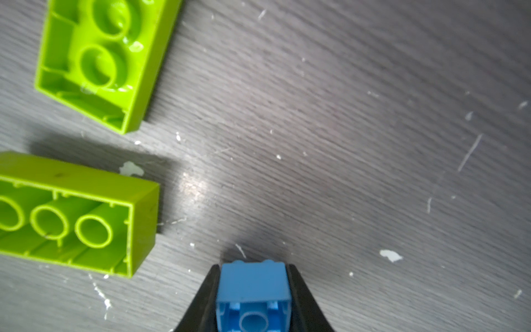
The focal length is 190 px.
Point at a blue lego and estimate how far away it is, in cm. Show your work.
Position in the image: (253, 299)
Edges: (216, 295), (291, 295)
Span in pixels = 291 - 216 = 75 px
True span ≈ 2.9 cm
Distance = focal length × true span / span in pixels = 190 × 2.9 / 75 = 7.3 cm
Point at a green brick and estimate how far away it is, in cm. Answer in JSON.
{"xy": [78, 215], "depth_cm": 7.2}
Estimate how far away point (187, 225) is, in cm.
9.4
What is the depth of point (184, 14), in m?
0.068
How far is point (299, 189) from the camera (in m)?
0.088
